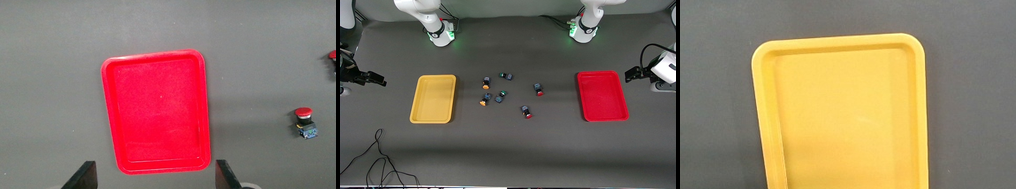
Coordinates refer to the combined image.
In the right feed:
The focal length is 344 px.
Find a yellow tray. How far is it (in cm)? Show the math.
Position in the image: (843, 137)
Edge pixels: (761, 142), (926, 131)
Size in the image = sqrt((926 - 761)^2 + (142 - 131)^2) = 165 px
True size ≈ 26.7 cm
Depth = focal length * true size / size in the image = 344 * 26.7 / 165 = 55.7 cm
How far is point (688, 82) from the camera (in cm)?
56.2
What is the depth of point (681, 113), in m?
0.573
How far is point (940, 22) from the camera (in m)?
0.540
